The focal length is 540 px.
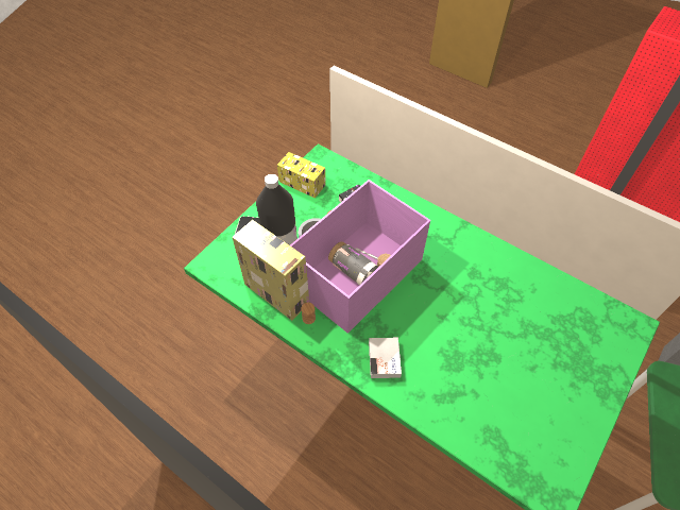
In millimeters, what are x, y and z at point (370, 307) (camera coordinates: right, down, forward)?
(76, 132, 1355)

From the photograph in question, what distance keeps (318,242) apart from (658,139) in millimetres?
1242

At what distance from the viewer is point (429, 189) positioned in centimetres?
167.4

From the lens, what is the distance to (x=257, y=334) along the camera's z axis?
2255 millimetres

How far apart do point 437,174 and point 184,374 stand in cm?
127.6

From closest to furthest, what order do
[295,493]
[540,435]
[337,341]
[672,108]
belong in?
1. [540,435]
2. [337,341]
3. [672,108]
4. [295,493]

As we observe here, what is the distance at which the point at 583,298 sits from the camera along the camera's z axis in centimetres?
139.5

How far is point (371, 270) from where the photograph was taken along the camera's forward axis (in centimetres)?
136.3

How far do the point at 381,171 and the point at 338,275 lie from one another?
481 mm

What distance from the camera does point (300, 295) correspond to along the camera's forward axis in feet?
4.308

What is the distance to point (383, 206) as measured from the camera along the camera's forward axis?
4.679ft

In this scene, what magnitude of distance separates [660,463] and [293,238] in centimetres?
120.0

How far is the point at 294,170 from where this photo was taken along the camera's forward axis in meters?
1.552

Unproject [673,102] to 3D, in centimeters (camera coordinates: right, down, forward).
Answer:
(100.0, -45.8, 162.6)

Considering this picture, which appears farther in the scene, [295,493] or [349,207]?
[295,493]

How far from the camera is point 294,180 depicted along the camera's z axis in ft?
5.168

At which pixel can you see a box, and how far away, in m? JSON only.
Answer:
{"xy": [385, 358], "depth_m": 1.271}

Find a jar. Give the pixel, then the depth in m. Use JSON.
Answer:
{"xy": [352, 262], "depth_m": 1.377}

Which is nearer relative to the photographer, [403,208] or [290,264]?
[290,264]
